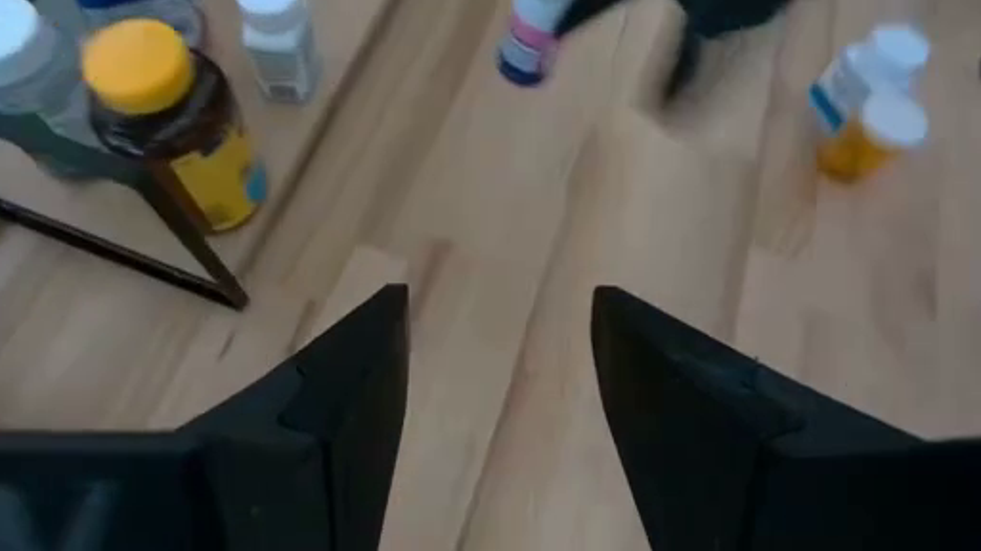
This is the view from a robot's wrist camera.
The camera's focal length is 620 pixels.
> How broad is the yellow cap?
2 inches
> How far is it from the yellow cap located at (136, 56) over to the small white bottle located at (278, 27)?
4 inches
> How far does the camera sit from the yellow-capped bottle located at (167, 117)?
12 inches
